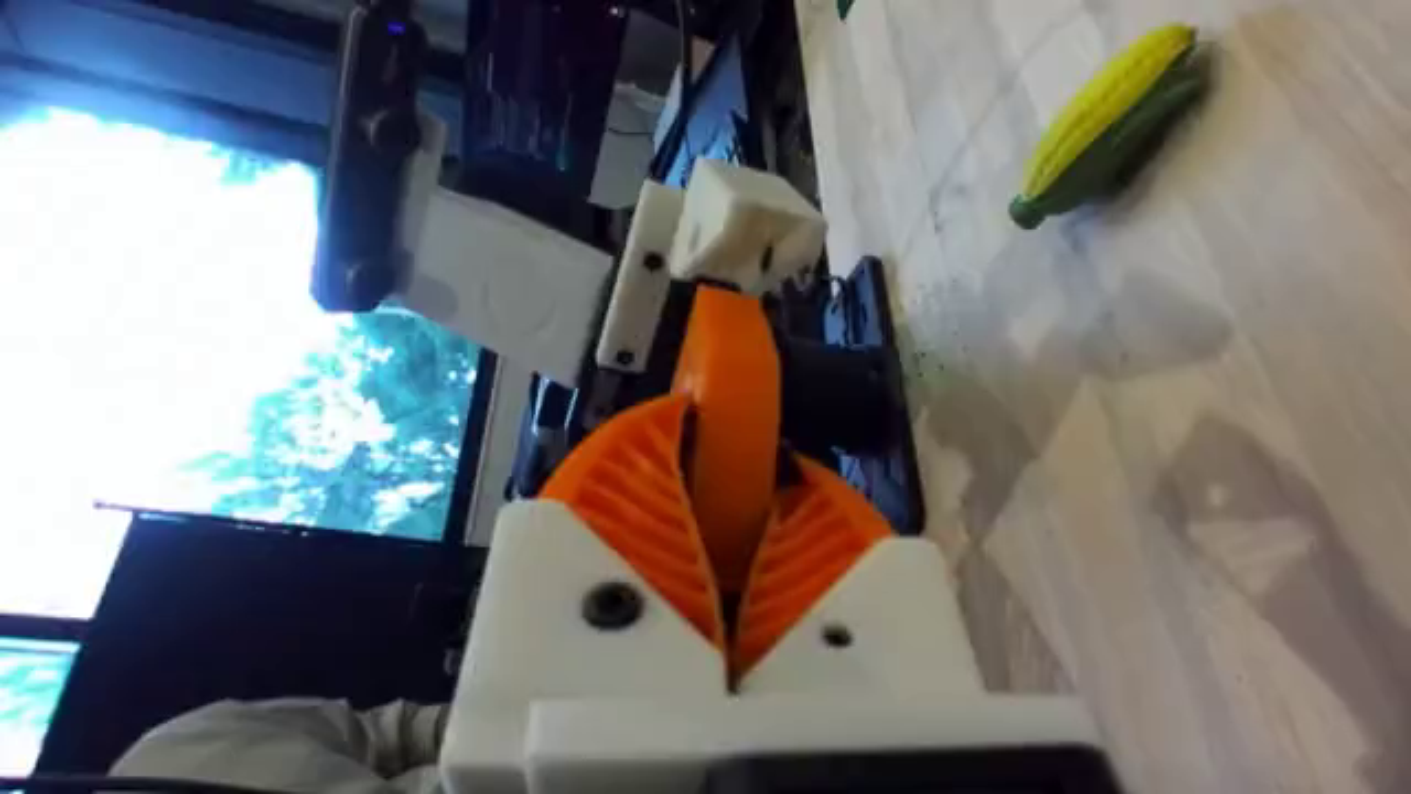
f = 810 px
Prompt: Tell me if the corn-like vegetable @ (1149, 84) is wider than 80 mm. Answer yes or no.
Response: no

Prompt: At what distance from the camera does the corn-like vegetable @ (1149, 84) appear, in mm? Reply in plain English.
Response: The corn-like vegetable @ (1149, 84) has a depth from the camera of 299 mm.

